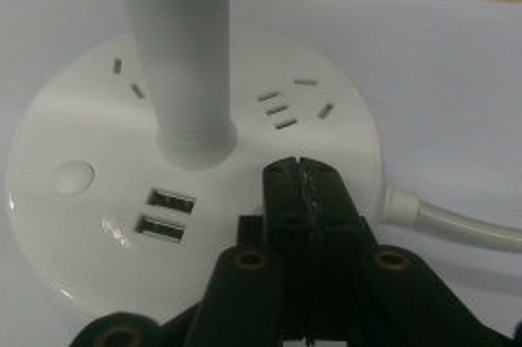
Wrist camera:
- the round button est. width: 12 millimetres
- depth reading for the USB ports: 119 millimetres
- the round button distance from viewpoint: 123 millimetres
